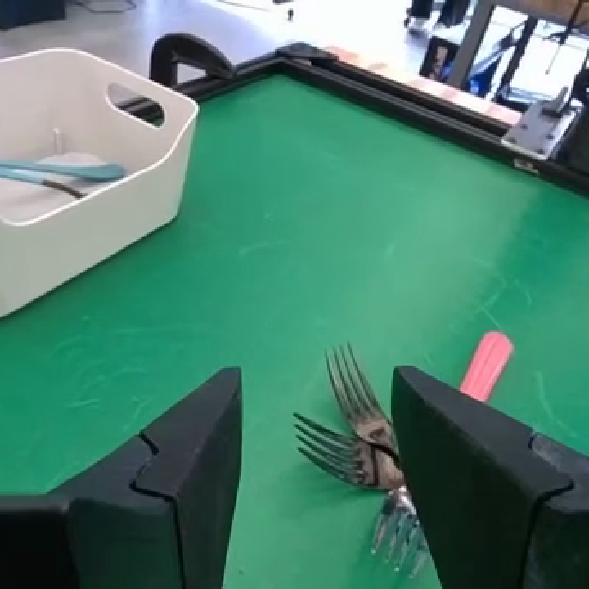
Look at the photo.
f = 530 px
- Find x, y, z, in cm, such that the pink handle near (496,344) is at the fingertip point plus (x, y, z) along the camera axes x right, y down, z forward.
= [13.2, 0.9, 22.3]
